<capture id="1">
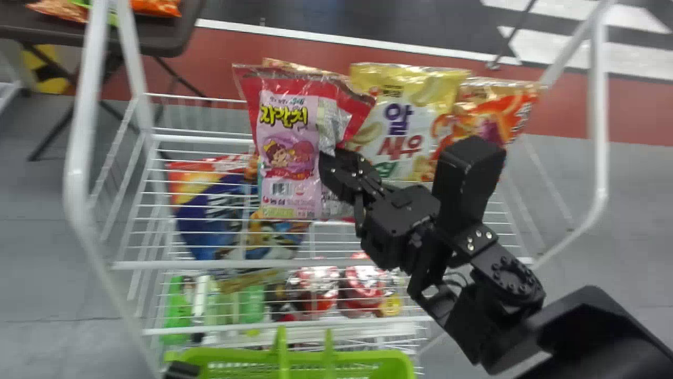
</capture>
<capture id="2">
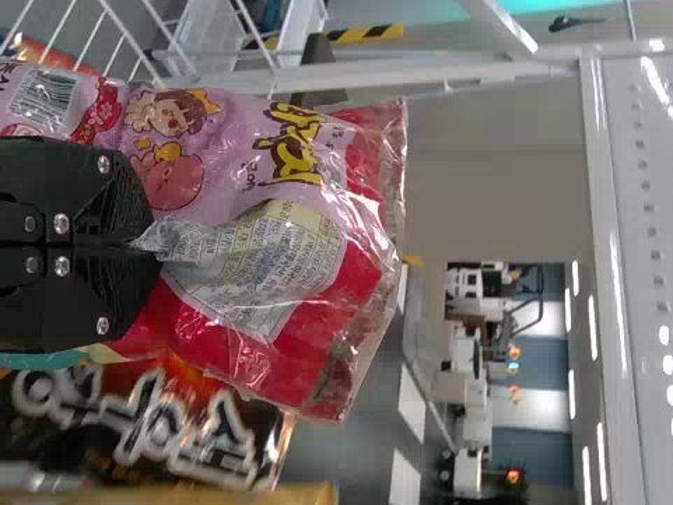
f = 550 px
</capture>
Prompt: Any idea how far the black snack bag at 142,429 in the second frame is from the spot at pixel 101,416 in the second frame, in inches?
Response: 0.8 in

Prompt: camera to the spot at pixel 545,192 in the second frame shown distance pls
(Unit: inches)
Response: 76.1 in

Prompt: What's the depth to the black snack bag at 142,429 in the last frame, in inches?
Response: 11.0 in

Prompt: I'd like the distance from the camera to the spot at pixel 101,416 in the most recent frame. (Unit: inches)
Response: 11.0 in

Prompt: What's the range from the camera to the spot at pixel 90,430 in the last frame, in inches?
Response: 11.0 in

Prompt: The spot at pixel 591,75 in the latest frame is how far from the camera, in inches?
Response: 15.0 in

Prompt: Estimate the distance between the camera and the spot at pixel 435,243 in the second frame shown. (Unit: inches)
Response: 92.7 in

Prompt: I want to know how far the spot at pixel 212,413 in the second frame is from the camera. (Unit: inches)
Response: 11.6 in

